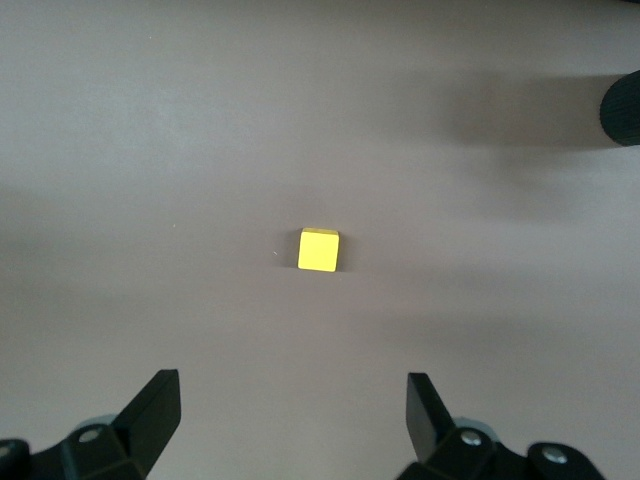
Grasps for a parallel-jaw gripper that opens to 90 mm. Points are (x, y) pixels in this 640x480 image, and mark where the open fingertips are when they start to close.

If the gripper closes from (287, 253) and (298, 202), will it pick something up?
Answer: No

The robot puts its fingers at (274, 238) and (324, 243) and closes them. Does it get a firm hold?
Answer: No

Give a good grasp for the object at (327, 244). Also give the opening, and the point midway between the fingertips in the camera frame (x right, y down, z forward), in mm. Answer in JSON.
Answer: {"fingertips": [[294, 244], [344, 250]], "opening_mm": 69, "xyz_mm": [-5, 8, 533]}

